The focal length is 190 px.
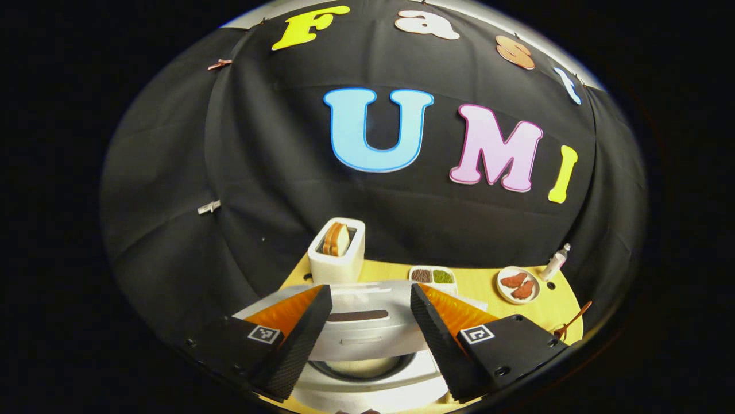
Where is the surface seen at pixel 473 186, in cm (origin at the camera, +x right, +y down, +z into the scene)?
(35.3, -9.1, 54.2)

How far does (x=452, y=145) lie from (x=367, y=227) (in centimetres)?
43.7

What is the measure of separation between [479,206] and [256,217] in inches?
33.66

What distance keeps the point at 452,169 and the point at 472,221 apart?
235 millimetres

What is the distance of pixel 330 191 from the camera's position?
622mm

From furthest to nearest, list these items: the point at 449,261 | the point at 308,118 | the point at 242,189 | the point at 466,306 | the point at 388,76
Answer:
the point at 449,261, the point at 242,189, the point at 308,118, the point at 388,76, the point at 466,306

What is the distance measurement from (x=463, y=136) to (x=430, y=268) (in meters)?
0.51

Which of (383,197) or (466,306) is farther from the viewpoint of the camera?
(383,197)

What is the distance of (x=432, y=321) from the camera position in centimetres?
9.2

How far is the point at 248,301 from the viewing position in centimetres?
69.2

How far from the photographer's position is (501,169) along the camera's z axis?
0.49 m

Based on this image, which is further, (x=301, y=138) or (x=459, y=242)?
(x=459, y=242)

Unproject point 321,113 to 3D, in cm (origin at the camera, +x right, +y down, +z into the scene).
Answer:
(-14.8, -34.5, 49.2)

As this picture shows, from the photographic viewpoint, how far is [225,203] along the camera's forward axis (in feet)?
1.91

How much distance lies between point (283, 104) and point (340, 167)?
0.33m

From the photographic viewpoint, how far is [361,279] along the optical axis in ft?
1.88

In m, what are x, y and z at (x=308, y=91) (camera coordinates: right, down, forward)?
(-0.196, -0.434, 0.452)

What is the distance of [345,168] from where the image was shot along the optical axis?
580 mm

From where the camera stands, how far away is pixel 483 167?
1.663 feet

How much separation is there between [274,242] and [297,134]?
51.7 centimetres

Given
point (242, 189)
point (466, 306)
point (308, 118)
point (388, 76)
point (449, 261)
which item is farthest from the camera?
point (449, 261)

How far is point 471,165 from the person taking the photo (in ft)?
1.67

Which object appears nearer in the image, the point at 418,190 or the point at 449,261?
the point at 418,190
